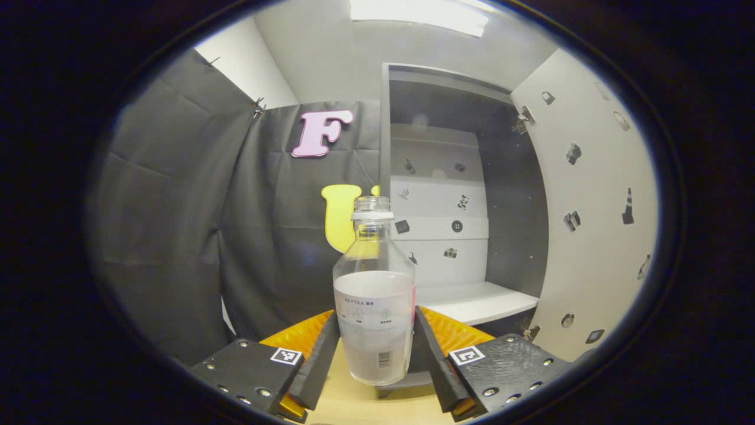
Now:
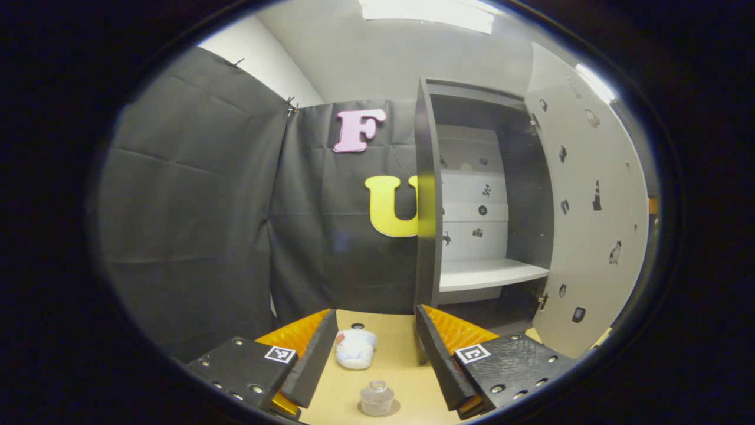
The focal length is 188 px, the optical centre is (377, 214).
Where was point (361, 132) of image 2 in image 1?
[323, 135]
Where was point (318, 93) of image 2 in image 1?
[295, 96]
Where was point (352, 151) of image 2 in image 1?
[311, 156]
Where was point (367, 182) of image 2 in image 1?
[324, 191]
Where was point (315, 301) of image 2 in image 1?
[270, 319]
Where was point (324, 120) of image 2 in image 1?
[288, 121]
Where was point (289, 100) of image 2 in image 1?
[258, 101]
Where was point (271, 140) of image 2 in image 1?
[231, 142]
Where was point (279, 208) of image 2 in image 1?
[231, 216]
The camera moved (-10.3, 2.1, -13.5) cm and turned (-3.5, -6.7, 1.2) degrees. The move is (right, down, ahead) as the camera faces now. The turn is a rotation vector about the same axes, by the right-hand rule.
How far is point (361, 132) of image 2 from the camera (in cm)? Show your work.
Same point in image 1: (323, 135)
Lens distortion: too large to triangulate
Depth ~ 110.5 cm
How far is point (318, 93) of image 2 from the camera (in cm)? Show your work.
Same point in image 1: (295, 96)
Lens distortion: too large to triangulate
Depth ~ 263.7 cm
